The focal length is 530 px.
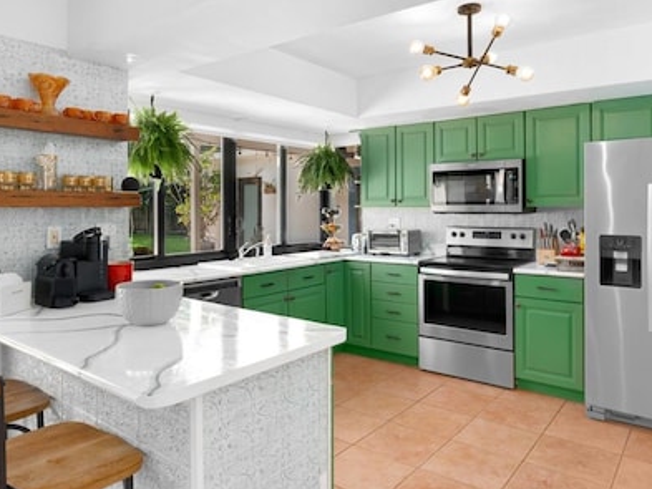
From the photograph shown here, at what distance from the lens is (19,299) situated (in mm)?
2243

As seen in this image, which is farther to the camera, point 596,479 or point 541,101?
point 541,101

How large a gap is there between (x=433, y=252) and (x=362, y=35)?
2.26 m

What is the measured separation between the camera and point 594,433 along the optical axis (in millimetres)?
3282

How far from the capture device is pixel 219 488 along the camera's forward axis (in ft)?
5.14

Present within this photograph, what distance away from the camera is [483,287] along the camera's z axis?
4.03 metres

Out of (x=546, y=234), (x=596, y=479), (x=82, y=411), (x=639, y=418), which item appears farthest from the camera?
(x=546, y=234)

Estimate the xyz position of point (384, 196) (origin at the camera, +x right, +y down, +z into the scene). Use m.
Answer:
(0.54, -0.46, 4.96)

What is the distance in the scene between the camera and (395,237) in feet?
15.8

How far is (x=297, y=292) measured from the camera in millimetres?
4310

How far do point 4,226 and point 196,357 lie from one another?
144 cm

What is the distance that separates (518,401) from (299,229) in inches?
102

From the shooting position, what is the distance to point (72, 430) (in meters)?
1.68

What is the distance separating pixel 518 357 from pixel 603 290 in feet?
2.65

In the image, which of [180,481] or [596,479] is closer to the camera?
[180,481]

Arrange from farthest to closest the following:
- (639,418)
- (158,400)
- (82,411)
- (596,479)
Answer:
(639,418), (596,479), (82,411), (158,400)

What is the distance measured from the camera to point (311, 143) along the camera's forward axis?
527 cm

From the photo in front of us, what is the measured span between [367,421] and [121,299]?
6.42ft

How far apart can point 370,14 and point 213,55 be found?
3.02ft

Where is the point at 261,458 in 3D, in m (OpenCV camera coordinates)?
(-0.21, 0.67, 1.70)

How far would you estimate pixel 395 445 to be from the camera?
3063 mm

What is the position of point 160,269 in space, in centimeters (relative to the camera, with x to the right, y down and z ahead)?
(-123, 18, 389)

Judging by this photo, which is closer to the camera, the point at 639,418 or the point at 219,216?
the point at 639,418
